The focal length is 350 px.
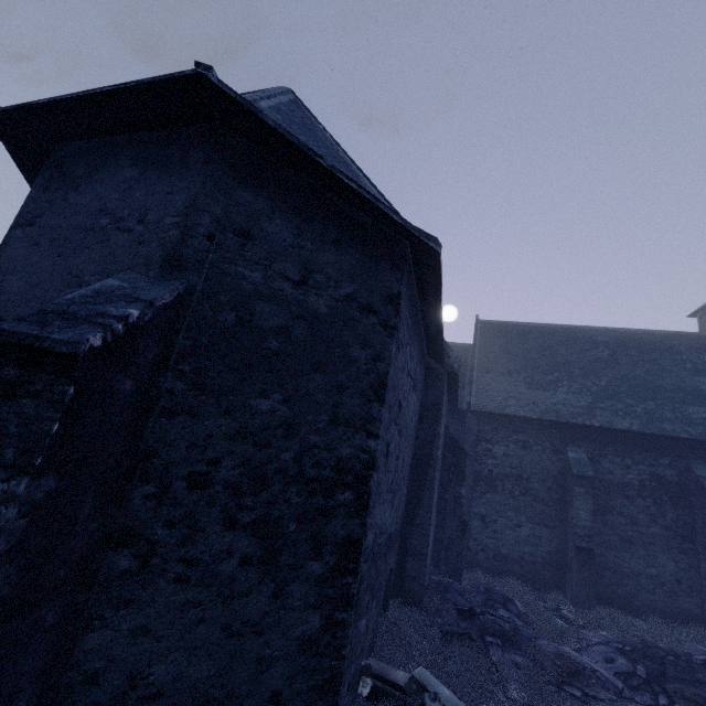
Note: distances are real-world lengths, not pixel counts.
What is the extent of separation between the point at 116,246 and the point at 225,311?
1.51m

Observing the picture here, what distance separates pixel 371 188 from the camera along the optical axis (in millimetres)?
6484

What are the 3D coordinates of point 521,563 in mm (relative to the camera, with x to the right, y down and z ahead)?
(6776, 8465, 14219)

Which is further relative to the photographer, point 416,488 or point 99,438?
point 416,488

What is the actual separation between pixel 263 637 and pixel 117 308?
12.2 feet

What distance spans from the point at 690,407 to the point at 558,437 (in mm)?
5752

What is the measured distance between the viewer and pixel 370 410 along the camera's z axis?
5090 millimetres

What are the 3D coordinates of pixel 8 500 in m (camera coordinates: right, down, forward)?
(-2.23, 0.95, 2.29)

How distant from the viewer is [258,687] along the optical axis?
12.3 ft

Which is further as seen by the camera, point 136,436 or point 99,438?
point 136,436

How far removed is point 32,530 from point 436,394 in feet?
32.4

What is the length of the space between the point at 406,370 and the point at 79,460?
5487 millimetres

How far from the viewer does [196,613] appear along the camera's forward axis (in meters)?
3.53

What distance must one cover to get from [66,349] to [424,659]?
8032mm

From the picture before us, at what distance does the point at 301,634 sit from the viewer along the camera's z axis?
4.07m

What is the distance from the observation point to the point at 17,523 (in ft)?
7.71

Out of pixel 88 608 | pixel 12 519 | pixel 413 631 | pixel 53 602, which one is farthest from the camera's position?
pixel 413 631

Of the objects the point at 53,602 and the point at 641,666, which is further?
the point at 641,666

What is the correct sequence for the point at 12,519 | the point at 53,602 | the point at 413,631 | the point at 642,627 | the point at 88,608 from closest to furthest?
the point at 12,519, the point at 53,602, the point at 88,608, the point at 413,631, the point at 642,627

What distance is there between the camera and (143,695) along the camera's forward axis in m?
3.21

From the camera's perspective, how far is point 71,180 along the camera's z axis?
491cm

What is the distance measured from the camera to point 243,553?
386cm

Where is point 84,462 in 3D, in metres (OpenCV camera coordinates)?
(-2.17, 0.89, 2.85)
